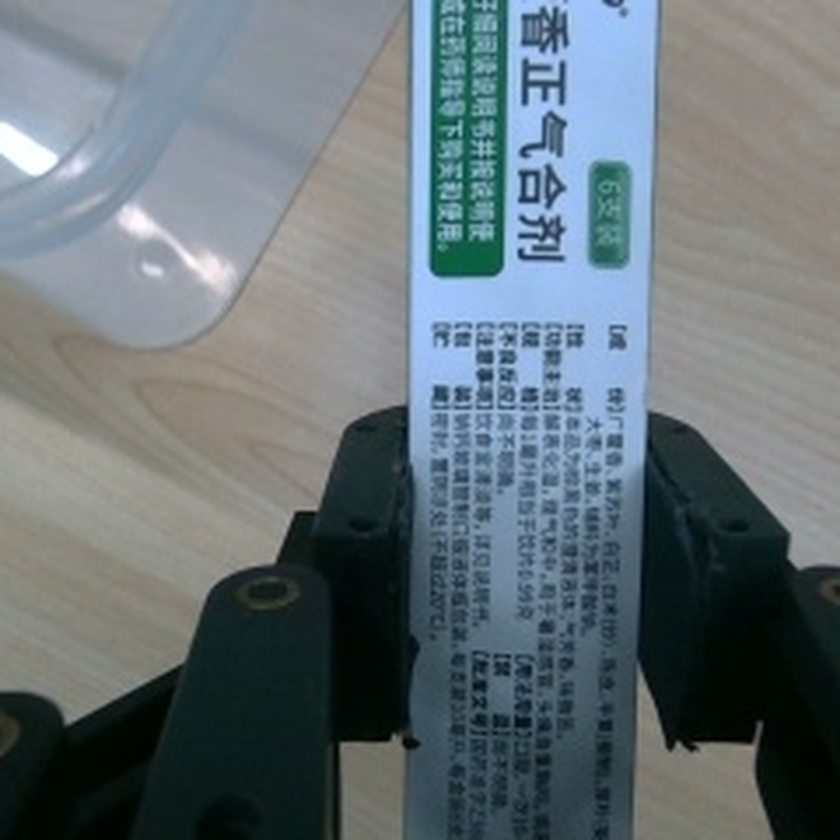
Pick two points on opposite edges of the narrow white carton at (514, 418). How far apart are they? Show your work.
Physical size ≈ 2.8 cm
Edges: (411, 417), (645, 421)
Apparent size = √((645 - 411)² + (421 - 417)²) = 234 px
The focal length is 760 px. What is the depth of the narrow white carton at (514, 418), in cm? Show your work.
Distance = focal length × physical size / apparent size = 760 × 2.8 / 234 = 9.1 cm
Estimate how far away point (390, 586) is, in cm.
7.6
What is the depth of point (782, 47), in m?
0.253
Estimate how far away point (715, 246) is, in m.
0.241
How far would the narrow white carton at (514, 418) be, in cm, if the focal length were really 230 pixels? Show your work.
Distance = focal length × physical size / apparent size = 230 × 2.8 / 234 = 2.8 cm
